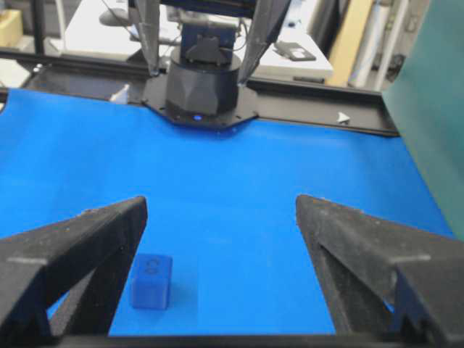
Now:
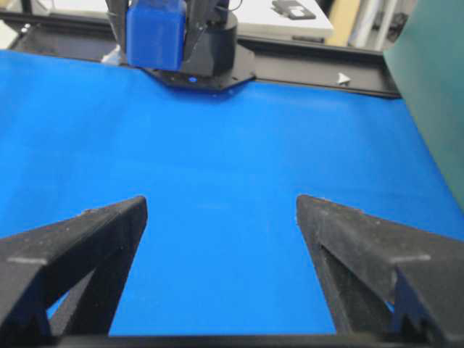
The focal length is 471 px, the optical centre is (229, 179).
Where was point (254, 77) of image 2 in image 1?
[257, 116]
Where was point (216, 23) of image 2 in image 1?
[221, 64]
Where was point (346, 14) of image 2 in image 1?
[346, 56]
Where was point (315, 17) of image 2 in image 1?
[315, 58]
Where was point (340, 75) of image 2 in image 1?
[340, 114]
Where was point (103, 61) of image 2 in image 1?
[112, 99]
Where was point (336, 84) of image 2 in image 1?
[336, 123]
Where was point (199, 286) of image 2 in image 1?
[202, 318]
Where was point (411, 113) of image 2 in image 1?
[409, 151]
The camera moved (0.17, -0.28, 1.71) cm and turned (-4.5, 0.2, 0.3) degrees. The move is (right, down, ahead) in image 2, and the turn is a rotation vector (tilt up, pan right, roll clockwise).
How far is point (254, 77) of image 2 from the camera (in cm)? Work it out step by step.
In image 1: (257, 116)
Lens distortion: small
Without the rotation = (257, 116) rotated by (4.5, -0.2, -0.3) degrees = (255, 78)
Parallax in x = 255 − 254 = 1 px, too small to triangulate
Estimated depth ≈ 76.8 cm
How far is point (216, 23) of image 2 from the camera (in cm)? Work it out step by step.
In image 1: (221, 64)
Lens distortion: small
Without the rotation = (221, 64) rotated by (4.5, -0.2, -0.3) degrees = (218, 24)
Parallax in x = 218 − 216 = 2 px, too small to triangulate
Estimated depth ≈ 72.1 cm
